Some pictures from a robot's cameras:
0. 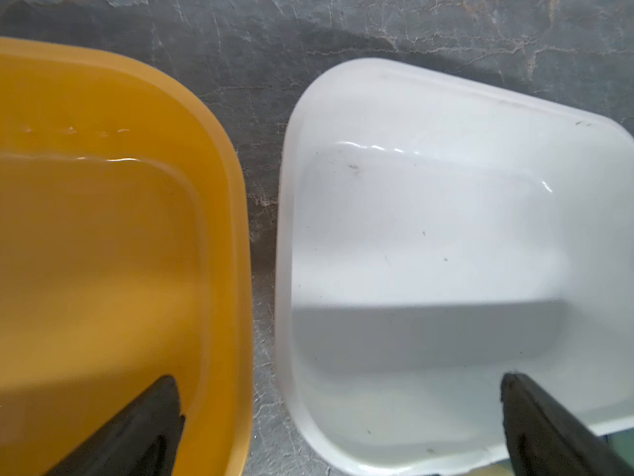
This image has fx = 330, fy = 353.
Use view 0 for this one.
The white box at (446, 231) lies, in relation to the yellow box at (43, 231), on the right side of it in the image.
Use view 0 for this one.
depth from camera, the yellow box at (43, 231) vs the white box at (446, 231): closer
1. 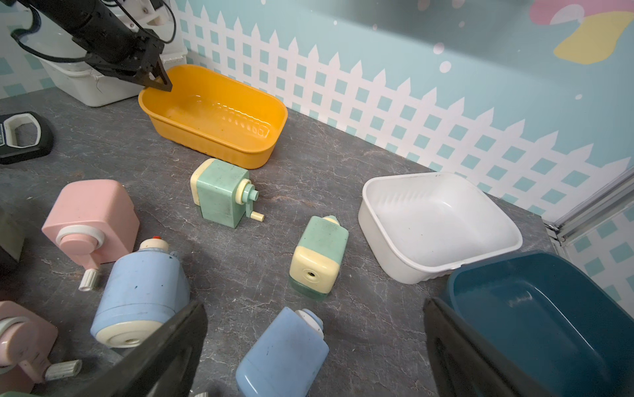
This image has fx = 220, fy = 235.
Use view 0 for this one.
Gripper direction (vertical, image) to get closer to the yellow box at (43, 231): up.
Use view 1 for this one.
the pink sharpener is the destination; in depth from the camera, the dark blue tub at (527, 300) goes closer
